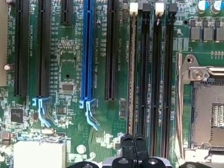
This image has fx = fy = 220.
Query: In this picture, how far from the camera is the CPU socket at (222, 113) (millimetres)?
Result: 185 millimetres
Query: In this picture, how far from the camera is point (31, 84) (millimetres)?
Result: 201 millimetres
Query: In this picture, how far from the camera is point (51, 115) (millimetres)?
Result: 201 millimetres
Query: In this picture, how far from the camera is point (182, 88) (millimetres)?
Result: 188 millimetres
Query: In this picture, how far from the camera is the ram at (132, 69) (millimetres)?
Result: 189 millimetres
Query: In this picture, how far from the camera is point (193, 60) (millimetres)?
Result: 187 millimetres
